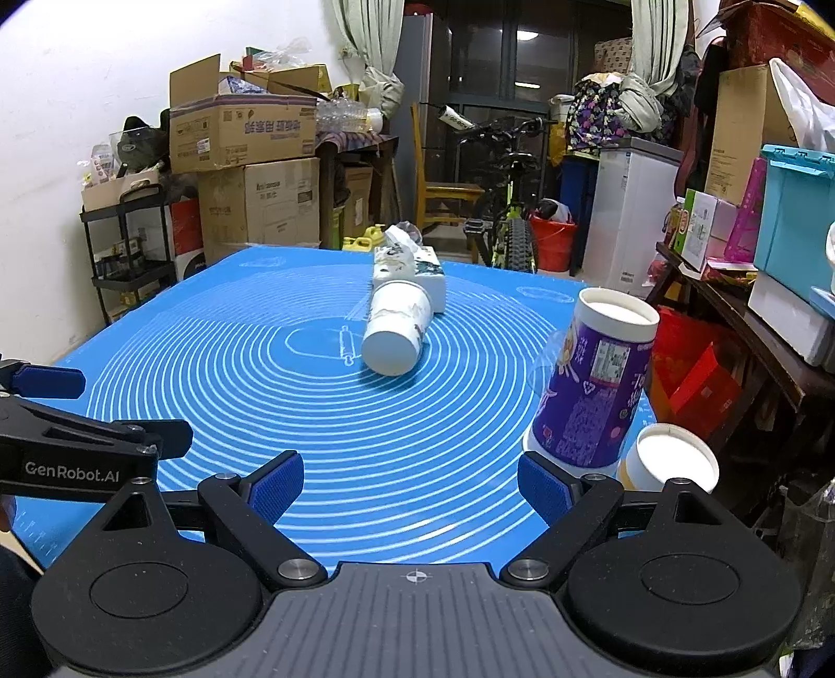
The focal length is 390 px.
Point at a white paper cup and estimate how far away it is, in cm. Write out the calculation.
Position in the image: (401, 309)
Endpoints: (368, 322), (424, 334)
Apparent size = sqrt((424 - 368)^2 + (334 - 322)^2) = 57 px
True size: about 5.2 cm
Depth = focal length * true size / apparent size = 390 * 5.2 / 57 = 35.6 cm
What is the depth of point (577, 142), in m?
1.725
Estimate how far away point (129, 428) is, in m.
0.122
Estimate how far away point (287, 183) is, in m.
1.155
